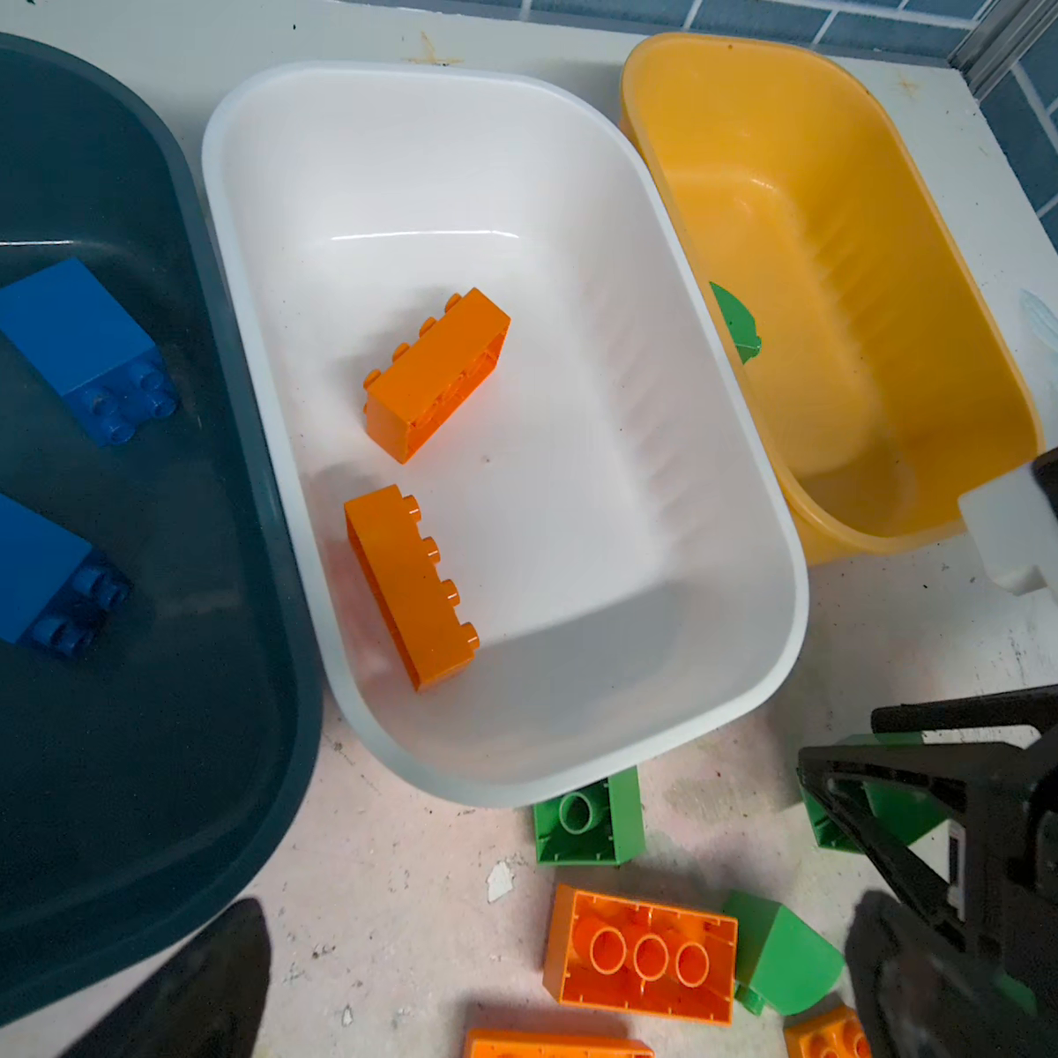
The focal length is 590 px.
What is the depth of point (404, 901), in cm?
20.4
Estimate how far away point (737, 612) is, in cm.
22.7
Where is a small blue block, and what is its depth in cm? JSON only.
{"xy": [63, 321], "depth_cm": 18.8}
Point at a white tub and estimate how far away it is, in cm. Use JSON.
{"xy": [398, 185], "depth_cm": 25.1}
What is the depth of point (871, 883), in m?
0.259
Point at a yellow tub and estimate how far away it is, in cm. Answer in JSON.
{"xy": [887, 394], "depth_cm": 31.8}
